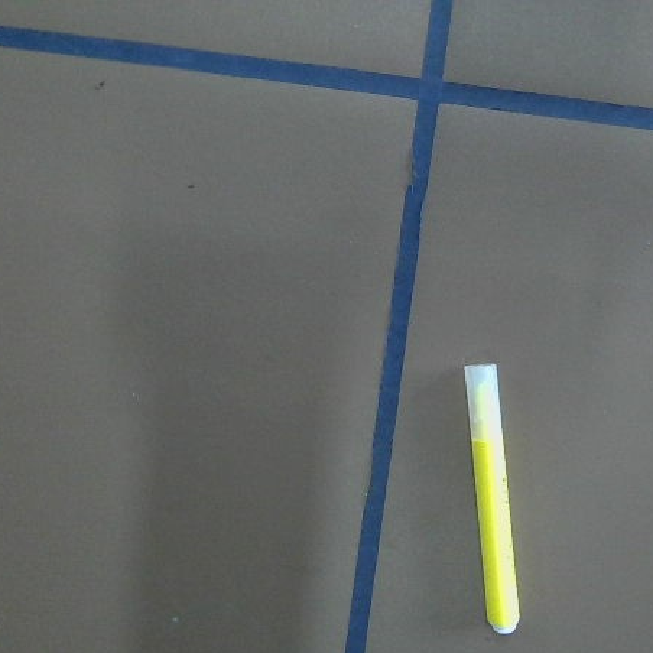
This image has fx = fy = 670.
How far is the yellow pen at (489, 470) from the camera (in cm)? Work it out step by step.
Real size ~ 13.4 cm
Opposite edges: (480, 364), (504, 633)
Apparent size = sqrt((504 - 480)**2 + (633 - 364)**2) = 270 px
Depth = focal length * real size / apparent size = 670 * 13.4 / 270 = 33.3 cm
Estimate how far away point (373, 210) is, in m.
0.326
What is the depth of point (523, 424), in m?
0.332
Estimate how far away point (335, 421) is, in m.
0.333
